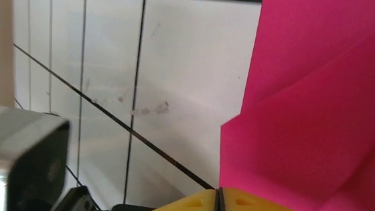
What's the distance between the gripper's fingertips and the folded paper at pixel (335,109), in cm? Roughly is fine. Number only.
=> 5
